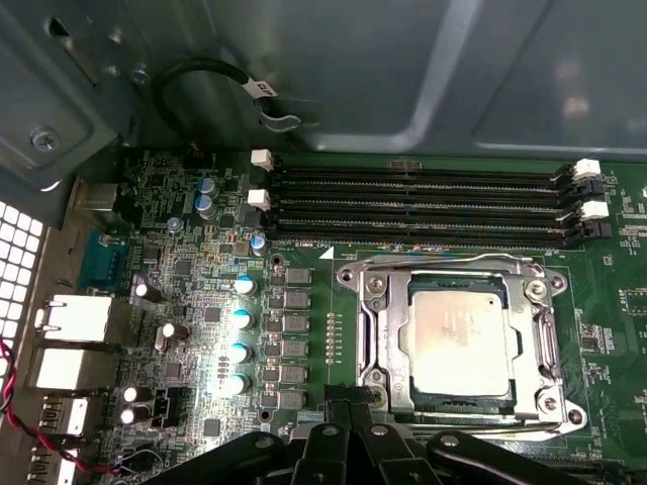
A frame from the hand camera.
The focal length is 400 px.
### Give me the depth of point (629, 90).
Point (629, 90) sits about 15.3 centimetres away.

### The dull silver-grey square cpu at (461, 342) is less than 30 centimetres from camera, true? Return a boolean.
True

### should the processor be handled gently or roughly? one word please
gently

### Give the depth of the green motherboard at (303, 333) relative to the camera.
Roughly 17.3 centimetres.

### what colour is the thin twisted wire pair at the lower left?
the twisted wires are red and black.

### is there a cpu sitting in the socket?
yes, there is

